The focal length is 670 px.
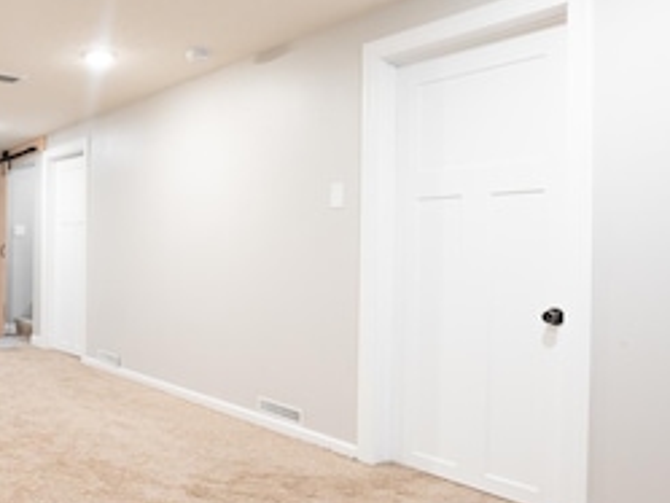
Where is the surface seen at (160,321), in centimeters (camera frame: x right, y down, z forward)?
(-138, 55, 502)

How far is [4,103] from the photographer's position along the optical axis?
5214 millimetres

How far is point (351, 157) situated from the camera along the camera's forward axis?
370 cm

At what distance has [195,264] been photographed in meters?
4.71

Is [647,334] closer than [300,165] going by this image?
Yes

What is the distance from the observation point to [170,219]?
4951 mm

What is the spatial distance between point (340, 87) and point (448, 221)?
3.11ft

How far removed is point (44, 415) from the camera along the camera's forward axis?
3898mm

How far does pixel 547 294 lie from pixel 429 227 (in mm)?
647

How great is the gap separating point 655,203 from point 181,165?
3.08 m

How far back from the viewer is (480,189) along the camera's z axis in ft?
10.9

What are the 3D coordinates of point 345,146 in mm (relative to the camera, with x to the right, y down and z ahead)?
(1, -559, 3733)

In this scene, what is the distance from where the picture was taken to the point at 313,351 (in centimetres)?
386

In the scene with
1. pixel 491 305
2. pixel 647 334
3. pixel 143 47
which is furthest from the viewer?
pixel 143 47

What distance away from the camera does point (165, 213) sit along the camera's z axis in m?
5.00

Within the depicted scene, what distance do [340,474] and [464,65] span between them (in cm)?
200

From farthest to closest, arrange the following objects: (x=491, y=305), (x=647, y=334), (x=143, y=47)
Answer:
(x=143, y=47)
(x=491, y=305)
(x=647, y=334)

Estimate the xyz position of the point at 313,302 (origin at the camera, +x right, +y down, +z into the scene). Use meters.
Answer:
(-0.17, 0.29, 3.87)

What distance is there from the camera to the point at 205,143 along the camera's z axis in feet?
15.3

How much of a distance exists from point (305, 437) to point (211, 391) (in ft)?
3.10

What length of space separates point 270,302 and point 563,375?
1.73 meters

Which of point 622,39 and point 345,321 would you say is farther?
point 345,321
